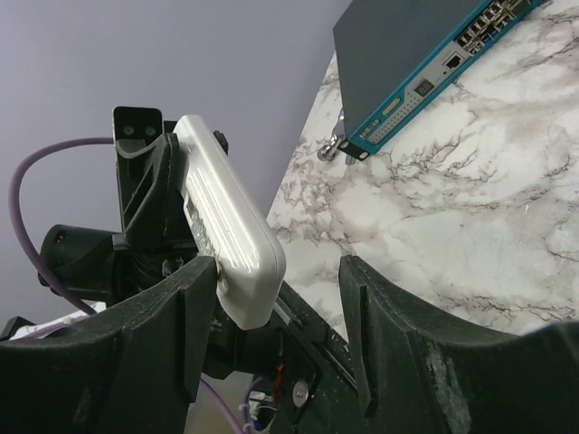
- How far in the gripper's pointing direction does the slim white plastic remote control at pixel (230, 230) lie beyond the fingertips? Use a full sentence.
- The remaining forward travel before the fingers are even with the slim white plastic remote control at pixel (230, 230) is 14 mm.
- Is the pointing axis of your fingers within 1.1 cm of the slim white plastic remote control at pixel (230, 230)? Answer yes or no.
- No
